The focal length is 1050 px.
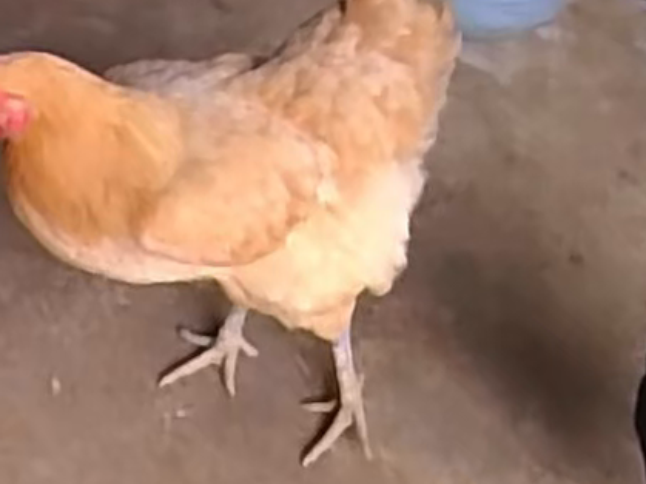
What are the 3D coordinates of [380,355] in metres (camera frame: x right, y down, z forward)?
(0.050, 0.098, 0.933)

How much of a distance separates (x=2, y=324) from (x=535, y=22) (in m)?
0.757

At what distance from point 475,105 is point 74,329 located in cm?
54.9

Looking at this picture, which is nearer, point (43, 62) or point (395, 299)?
point (43, 62)

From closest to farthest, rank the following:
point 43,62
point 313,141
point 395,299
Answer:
1. point 43,62
2. point 313,141
3. point 395,299

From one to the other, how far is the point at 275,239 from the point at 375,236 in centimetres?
8.2

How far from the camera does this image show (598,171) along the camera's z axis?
115.6 centimetres

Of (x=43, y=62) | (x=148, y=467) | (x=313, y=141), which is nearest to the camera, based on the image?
(x=43, y=62)

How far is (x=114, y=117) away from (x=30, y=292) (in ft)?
1.134

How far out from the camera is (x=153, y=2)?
1332 mm

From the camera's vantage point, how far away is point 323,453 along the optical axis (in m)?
0.843

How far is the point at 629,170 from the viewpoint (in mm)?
1167

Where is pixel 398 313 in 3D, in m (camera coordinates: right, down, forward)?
(0.069, 0.065, 0.966)

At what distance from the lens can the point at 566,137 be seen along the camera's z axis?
1.202m

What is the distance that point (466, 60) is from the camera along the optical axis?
128.1cm

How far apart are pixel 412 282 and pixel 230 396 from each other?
0.707 ft

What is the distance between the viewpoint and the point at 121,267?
0.715m

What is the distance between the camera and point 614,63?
1.332 m

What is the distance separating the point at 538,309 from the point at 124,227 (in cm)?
45.7

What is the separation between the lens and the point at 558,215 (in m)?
1.095

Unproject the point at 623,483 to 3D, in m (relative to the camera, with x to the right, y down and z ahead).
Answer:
(0.236, 0.188, 0.843)

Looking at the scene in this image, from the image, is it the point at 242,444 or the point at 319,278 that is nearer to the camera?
the point at 319,278

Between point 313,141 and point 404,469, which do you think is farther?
point 404,469
